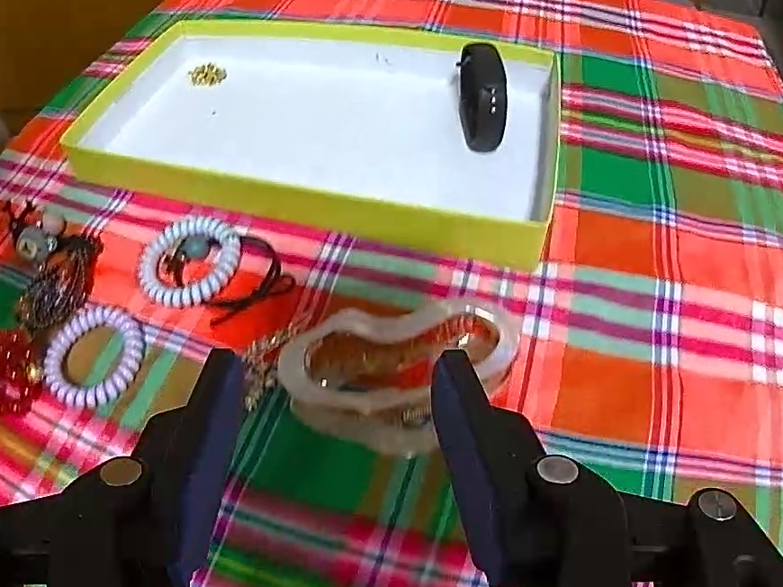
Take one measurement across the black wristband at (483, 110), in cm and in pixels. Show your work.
Real size ~ 6.1 cm
Endpoints: (481, 42), (485, 153)
Size in the image = sqrt((485 - 481)**2 + (153 - 42)**2) = 111 px
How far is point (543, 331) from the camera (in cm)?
23.1
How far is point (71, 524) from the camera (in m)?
0.06
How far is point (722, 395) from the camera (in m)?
0.20
